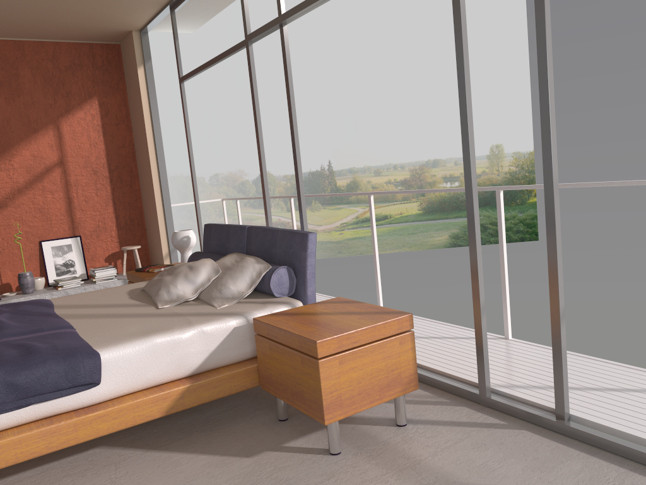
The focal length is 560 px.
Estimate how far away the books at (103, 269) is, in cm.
671.3
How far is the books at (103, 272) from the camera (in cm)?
671.2
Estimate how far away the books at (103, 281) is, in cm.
672.4
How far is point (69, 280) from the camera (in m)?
6.516
